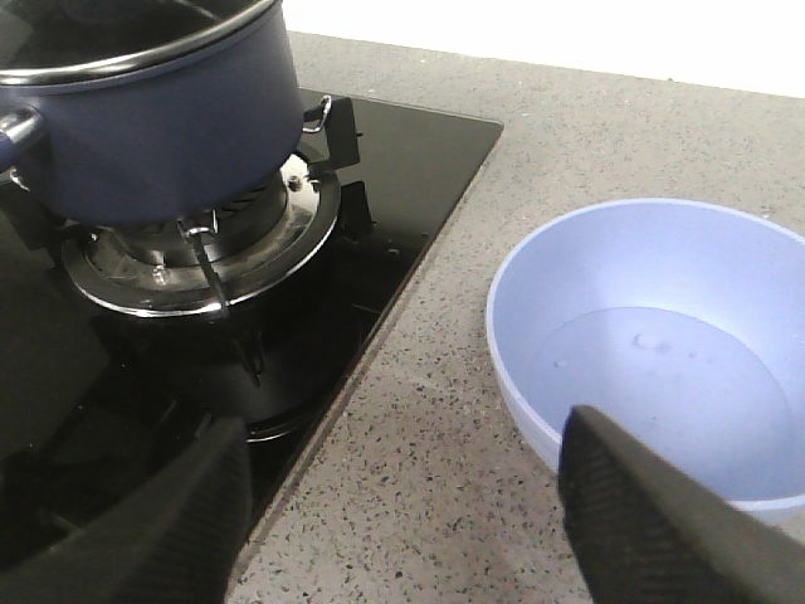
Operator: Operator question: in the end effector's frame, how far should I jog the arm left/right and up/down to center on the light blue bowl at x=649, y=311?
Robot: Right 12.5 centimeters, down 5.0 centimeters
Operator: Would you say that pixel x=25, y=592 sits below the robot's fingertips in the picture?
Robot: Yes
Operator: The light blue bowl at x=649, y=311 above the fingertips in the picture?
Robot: Yes
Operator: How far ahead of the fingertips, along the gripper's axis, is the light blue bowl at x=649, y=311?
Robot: 19.0 centimeters
